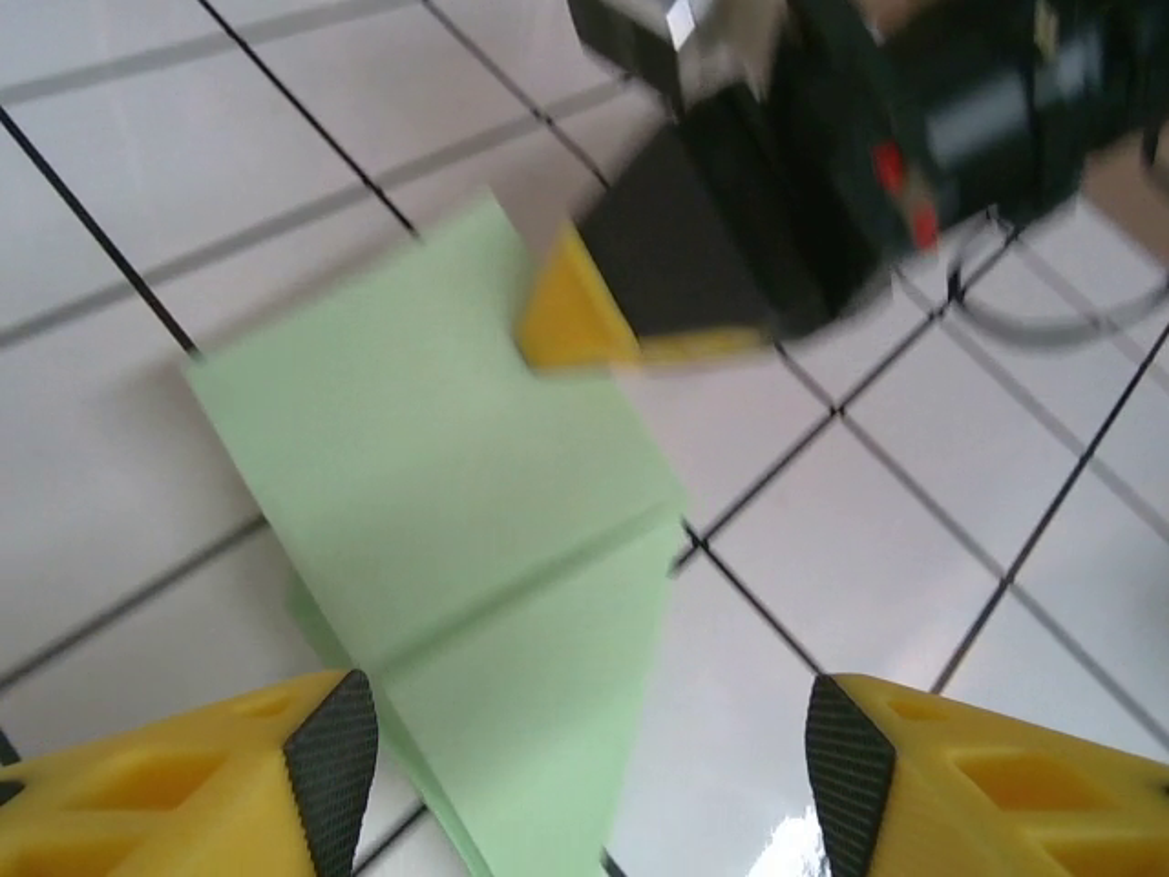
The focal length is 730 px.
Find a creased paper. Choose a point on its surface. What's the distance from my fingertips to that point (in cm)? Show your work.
Where the fingertips would meet: pixel (591, 705), depth ≈ 9.4 cm
Creased paper: pixel (459, 496), depth ≈ 19.7 cm
Ahead = object depth − fingertip depth = 19.7 − 9.4 = 10.3 cm
Right of the fingertips ≈ -3.5 cm
Down from the fingertips ≈ -2.0 cm
Distance = √(ahead² + right² + down²) = √(10.3² + (-3.5)² + (-2.0)²) = 11.1 cm
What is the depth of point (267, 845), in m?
0.065
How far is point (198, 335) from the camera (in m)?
0.253
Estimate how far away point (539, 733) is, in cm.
19.2
